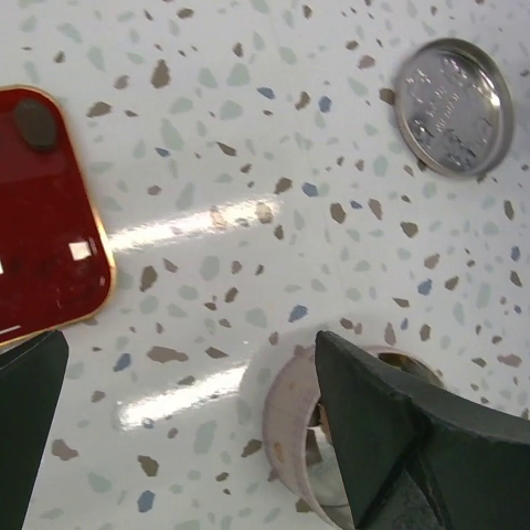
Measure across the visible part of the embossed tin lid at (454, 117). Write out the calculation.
Physical size ≈ 13.7 cm
Edge pixels: (454, 39), (454, 175)
Size in the image = 175 - 39 = 136 px
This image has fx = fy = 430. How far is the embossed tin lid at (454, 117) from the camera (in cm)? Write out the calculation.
Distance from the camera = focal length · physical size / size in the image = 430 · 13.7 / 136 = 43.3 cm
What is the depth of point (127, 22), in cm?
33.8
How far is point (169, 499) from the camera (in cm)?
32.0
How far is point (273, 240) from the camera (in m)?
0.360
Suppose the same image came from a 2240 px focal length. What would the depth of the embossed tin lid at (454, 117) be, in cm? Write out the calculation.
Distance from the camera = focal length · physical size / size in the image = 2240 · 13.7 / 136 = 225.6 cm
